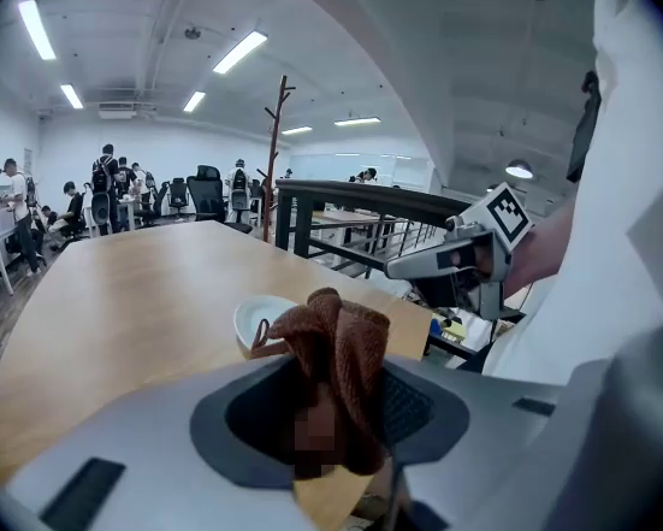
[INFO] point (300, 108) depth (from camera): 349.3 cm
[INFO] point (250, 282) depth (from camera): 39.1 cm
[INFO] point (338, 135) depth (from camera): 428.8 cm
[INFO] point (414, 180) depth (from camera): 405.6 cm
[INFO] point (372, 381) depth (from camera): 7.4 cm
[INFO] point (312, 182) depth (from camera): 57.8 cm
